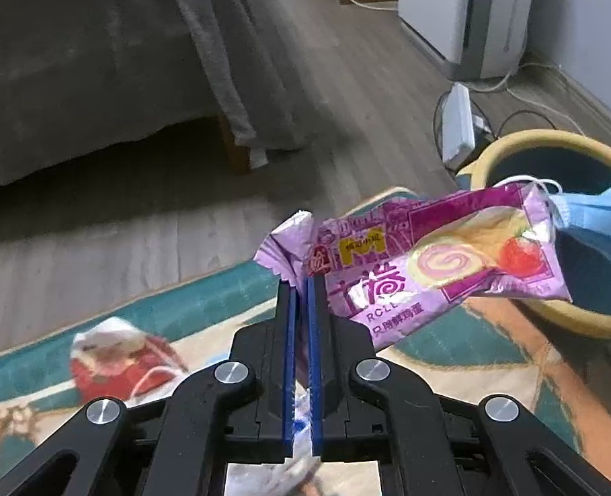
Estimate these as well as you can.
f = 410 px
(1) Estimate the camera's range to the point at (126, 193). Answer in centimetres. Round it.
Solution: About 77 centimetres from the camera.
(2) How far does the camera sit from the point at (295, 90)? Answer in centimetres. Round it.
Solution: Maybe 96 centimetres.
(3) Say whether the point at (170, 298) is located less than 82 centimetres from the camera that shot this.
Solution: yes
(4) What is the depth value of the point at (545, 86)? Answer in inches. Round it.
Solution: Depth: 36 inches.
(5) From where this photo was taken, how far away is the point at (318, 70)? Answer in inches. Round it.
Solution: 40 inches or so.
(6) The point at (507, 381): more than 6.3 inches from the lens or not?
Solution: yes
